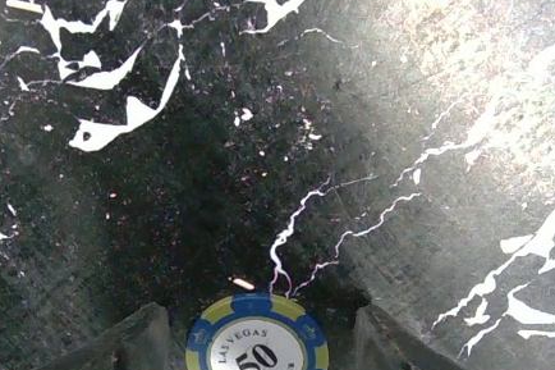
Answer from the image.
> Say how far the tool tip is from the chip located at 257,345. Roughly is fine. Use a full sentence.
From the end effector fingertips to the chip located at 257,345 it is 1 centimetre.
